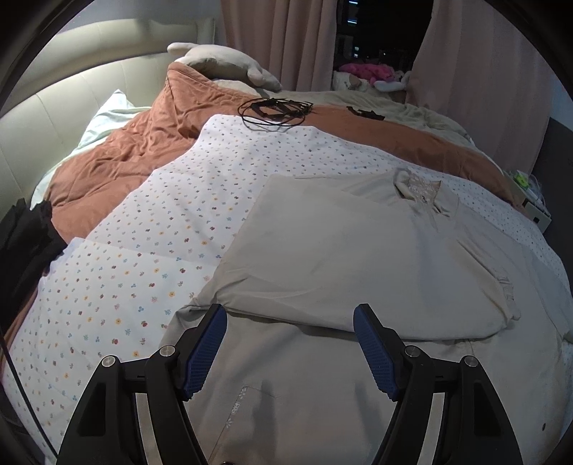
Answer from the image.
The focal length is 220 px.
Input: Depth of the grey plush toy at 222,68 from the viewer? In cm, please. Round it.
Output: 65 cm
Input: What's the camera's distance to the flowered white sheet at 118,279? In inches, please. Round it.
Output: 9 in
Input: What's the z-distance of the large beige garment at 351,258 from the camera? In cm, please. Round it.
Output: 29 cm
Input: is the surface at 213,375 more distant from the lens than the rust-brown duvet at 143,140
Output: no
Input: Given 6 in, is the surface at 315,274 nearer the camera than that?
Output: no
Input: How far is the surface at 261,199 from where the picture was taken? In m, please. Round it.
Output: 0.37 m
